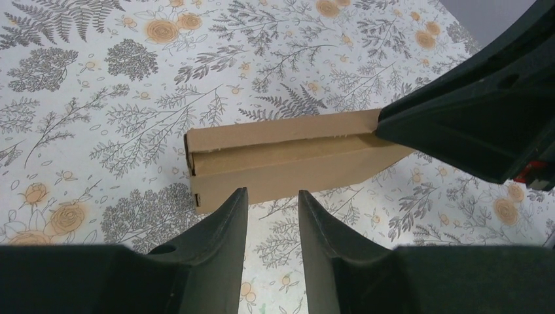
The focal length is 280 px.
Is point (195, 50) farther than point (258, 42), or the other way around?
point (258, 42)

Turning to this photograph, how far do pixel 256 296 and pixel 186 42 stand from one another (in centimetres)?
31.9

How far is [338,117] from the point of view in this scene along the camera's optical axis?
20.5 cm

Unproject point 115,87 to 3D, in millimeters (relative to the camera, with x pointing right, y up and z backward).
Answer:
(-189, 84, -323)

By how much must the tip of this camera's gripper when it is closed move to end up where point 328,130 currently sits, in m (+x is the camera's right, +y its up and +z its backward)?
(0.037, 0.040, -0.050)

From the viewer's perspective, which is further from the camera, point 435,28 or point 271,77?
point 435,28

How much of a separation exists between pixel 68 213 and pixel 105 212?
0.104 feet

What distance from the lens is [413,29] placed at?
0.49 metres

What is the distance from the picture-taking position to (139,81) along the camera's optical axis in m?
0.33

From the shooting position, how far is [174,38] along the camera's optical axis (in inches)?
14.43

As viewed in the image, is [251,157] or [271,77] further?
[271,77]

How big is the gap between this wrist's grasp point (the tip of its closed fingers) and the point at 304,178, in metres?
0.11

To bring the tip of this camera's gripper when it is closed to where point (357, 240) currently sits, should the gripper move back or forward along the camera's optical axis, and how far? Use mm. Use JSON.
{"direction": "back", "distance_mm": 68}

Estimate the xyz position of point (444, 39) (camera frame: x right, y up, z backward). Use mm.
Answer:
(299, 217, -501)

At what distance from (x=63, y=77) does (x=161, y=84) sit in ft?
0.34

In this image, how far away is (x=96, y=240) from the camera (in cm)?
26.4

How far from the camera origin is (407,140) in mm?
190

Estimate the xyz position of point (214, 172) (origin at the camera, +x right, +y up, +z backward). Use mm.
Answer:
(-41, -8, -182)

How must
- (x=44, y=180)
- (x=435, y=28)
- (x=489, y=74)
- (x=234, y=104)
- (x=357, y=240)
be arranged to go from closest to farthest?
(x=357, y=240) → (x=489, y=74) → (x=44, y=180) → (x=234, y=104) → (x=435, y=28)

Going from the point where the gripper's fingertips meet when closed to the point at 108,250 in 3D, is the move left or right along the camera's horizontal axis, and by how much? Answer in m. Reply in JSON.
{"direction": "left", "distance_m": 0.018}

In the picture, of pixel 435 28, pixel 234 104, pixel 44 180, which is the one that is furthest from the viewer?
pixel 435 28

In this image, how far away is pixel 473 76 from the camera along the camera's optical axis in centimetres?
16.6

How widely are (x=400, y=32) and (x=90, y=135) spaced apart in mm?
487

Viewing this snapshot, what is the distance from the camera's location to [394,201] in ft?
1.17

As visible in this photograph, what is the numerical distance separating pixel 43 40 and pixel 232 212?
37.0 cm

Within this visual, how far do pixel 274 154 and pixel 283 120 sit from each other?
0.02 metres

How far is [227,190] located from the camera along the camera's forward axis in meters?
0.23
